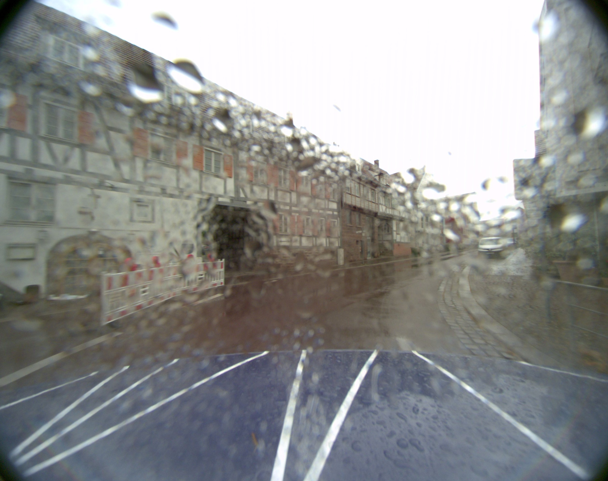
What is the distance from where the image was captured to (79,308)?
703 cm

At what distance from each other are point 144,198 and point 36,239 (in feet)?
10.2

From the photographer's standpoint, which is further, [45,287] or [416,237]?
[416,237]

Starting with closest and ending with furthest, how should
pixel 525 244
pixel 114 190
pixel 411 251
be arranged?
1. pixel 114 190
2. pixel 525 244
3. pixel 411 251

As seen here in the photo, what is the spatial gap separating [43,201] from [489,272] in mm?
16903

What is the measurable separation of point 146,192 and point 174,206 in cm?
107

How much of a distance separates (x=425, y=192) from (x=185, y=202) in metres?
36.4

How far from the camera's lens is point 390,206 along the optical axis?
77.2 feet

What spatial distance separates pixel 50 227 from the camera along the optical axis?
684 centimetres

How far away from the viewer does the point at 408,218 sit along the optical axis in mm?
26753

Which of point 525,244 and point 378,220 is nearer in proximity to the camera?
point 525,244

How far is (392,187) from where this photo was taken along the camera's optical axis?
23.6 m

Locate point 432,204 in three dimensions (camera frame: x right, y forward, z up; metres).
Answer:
(22.13, 37.03, 6.61)

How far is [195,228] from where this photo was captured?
9.55 metres

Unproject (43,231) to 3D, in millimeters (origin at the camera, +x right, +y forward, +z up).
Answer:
(-8151, 6640, 338)

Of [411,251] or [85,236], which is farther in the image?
[411,251]

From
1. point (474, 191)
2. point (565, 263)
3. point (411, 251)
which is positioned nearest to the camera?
point (565, 263)

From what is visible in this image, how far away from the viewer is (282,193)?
1283cm

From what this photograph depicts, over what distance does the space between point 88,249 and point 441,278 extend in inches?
516

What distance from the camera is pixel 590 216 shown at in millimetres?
6590

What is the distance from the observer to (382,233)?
25.3 metres

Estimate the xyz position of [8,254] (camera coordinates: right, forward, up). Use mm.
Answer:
(-8580, 6176, -330)

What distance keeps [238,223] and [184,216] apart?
5936mm
